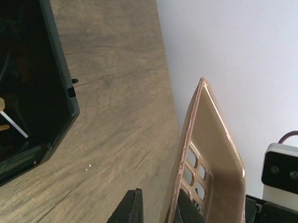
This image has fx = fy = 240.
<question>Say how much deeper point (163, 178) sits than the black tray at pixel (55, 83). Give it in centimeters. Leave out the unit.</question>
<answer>33.6</answer>
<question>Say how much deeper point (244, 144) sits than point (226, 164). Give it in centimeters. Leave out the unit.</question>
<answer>45.8</answer>
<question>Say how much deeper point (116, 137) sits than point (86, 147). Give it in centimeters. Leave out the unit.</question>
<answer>6.0</answer>
